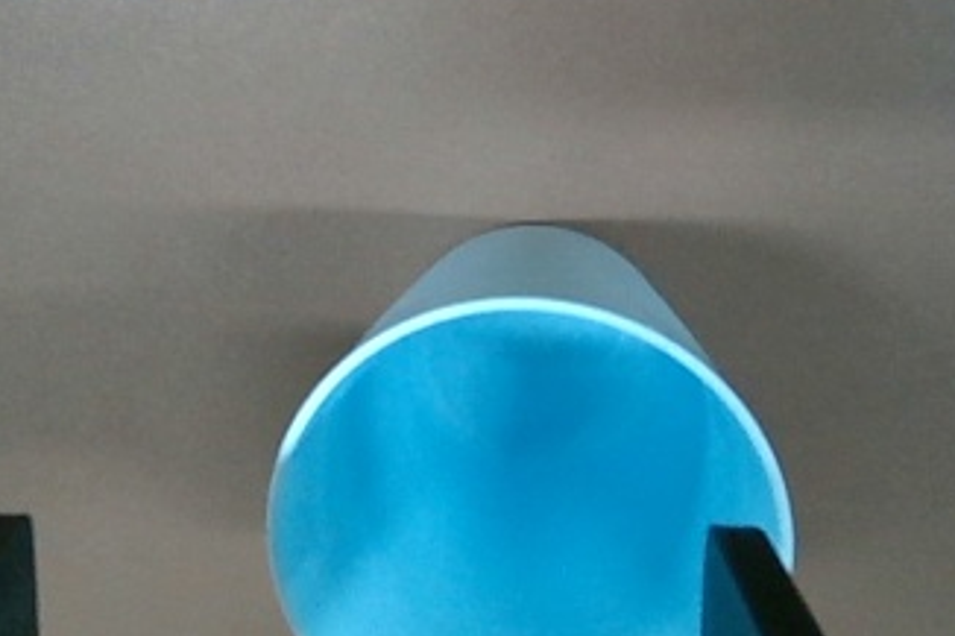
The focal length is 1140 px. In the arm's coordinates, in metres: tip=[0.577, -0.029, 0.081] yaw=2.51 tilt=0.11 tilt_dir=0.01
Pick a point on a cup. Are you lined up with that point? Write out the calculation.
Cup: pixel (522, 529)
Going straight down, the gripper lands at: (430, 381)
Offset right in the image ~ 0.020 m
Offset up in the image ~ -0.024 m
Image right, in the arm's axes = (cos(yaw), sin(yaw)) = (cos(2.51), sin(2.51)) = (-0.807, 0.590)
Image up, in the arm's axes = (-sin(yaw), cos(yaw)) = (-0.590, -0.807)
Move = offset right * image right + offset up * image up = 0.020 * (-0.807, 0.590) + (-0.024) * (-0.590, -0.807) = (-0.002, 0.031) m
New position = tip + move = (0.577, -0.029) + (-0.002, 0.031) = (0.575, 0.002) m
Length of the move = sqrt((-0.002)**2 + 0.031**2) = 0.031 m
Lined up (within 0.02 m)? 0.031 >= 0.02, so no
